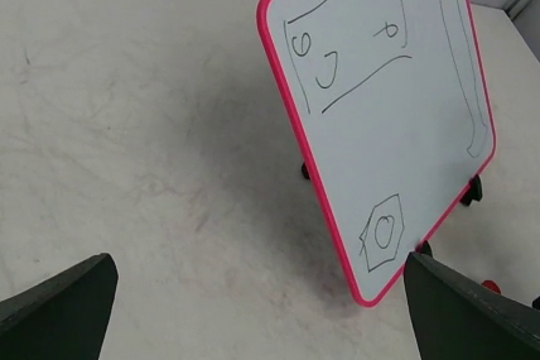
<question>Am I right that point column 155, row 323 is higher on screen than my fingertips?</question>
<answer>No</answer>
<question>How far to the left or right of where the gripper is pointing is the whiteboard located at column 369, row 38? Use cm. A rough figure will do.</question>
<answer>Right by 9 cm</answer>
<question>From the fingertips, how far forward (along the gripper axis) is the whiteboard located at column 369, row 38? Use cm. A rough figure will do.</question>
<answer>31 cm</answer>
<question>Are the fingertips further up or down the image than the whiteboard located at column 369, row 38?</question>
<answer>Down</answer>
